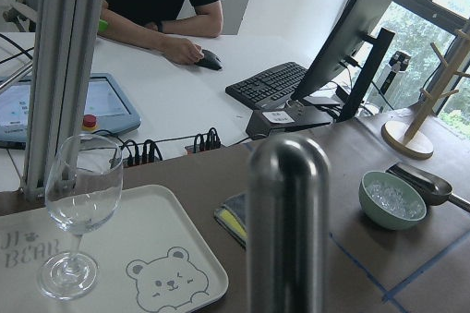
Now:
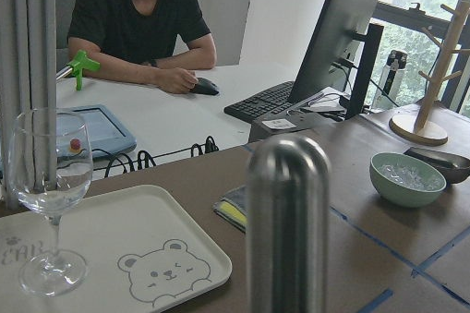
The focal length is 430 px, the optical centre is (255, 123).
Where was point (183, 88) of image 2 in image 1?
[188, 60]
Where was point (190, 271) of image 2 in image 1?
[190, 283]
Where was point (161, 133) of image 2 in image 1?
[162, 110]
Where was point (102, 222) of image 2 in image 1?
[112, 222]
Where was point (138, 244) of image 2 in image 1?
[144, 249]
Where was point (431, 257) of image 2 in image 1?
[402, 283]
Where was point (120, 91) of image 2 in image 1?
[124, 56]
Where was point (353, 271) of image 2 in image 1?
[332, 293]
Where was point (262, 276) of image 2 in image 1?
on the gripper
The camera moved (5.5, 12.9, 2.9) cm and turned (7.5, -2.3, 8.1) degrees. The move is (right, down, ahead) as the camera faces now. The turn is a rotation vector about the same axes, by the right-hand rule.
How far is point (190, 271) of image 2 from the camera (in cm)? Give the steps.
Same point in image 1: (190, 283)
Lens distortion: small
Corrected for the turn = (190, 283) rotated by (-7.5, 2.3, -8.1) degrees = (233, 357)
Disparity in y = 357 − 271 = 86 px
Pixels from centre = 357 − 123 = 234 px
Depth = (focal length × move down − pixels from centre × move ahead) ÷ disparity = (430 × 12.9 − 234 × 2.9) ÷ 86 = (5547 − 678.6) ÷ 86 = 4868.4 ÷ 86 = 56.6 cm
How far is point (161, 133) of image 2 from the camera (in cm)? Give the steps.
Same point in image 1: (162, 110)
Lens distortion: small
Corrected for the turn = (162, 110) rotated by (-7.5, 2.3, -8.1) degrees = (182, 178)
Disparity in y = 178 − 133 = 45 px
Pixels from centre = 178 − 123 = 55 px
Depth = (focal length × move down − pixels from centre × move ahead) ÷ disparity = (430 × 12.9 − 55 × 2.9) ÷ 45 = (5547 − 159.5) ÷ 45 = 5387.5 ÷ 45 = 119.7 cm
